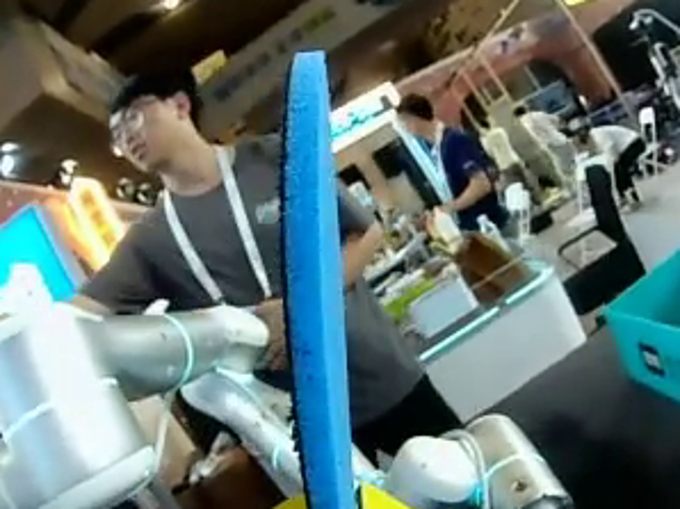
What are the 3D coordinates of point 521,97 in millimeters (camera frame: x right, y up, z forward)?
(2520, 2269, 6189)

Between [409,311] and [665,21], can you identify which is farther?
[665,21]

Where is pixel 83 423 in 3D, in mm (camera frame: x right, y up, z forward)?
(-210, -132, 333)

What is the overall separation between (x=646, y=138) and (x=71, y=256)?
16.933 ft

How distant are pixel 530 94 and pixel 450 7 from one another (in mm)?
1688

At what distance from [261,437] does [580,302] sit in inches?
77.44

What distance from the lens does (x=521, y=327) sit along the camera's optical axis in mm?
1397

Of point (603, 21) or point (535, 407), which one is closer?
point (535, 407)

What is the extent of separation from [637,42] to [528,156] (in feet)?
7.753

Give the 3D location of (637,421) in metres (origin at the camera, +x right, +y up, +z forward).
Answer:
(0.451, -0.238, 0.591)

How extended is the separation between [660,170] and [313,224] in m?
5.616

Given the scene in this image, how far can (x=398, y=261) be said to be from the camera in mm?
3212

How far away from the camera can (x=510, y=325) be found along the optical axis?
4.583 ft

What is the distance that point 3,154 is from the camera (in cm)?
384.5

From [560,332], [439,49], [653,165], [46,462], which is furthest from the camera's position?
[439,49]

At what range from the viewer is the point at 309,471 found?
7.5 centimetres

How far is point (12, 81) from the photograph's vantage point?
12.935 feet

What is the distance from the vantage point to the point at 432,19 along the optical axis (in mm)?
6398

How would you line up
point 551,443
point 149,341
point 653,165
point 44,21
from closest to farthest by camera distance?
point 149,341 → point 551,443 → point 653,165 → point 44,21

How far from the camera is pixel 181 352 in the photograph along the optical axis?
542 mm

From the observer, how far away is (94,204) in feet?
16.664

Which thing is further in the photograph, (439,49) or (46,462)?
(439,49)

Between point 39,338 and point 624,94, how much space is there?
677.4 cm
